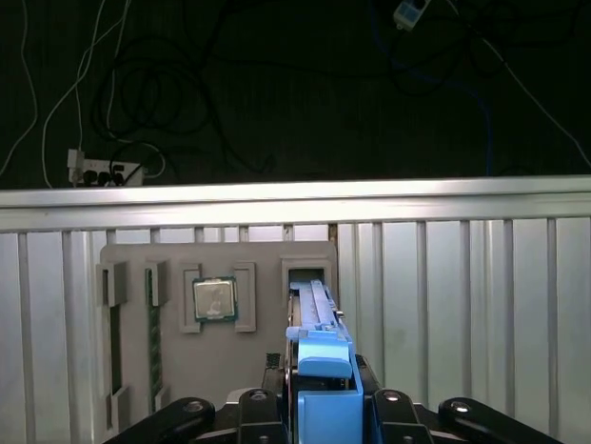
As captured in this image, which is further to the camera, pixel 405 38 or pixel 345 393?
pixel 405 38

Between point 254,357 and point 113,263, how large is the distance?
0.144 m

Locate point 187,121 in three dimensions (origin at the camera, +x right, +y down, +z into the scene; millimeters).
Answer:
(-332, -310, 1161)

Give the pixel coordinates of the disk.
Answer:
(318, 359)

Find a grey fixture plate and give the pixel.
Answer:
(265, 267)

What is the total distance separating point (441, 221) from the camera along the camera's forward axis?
1.117 ft

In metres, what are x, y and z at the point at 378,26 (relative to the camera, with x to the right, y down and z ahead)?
(0.257, -0.608, 1.165)

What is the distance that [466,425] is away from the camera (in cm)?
10.1

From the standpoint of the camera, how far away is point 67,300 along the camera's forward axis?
1.103 feet

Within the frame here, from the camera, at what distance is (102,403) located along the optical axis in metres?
0.310

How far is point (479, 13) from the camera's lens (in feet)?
3.831

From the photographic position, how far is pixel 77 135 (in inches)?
45.74

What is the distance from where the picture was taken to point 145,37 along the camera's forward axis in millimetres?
1157

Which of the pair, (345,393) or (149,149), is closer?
(345,393)

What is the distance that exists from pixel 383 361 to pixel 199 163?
3.135 ft

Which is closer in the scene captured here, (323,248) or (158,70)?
(323,248)

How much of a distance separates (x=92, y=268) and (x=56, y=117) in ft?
3.492

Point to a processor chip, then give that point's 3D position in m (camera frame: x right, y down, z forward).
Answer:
(215,300), at (-0.068, 0.066, 0.317)

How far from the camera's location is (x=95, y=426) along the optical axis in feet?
1.108

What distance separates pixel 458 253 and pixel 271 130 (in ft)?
2.982
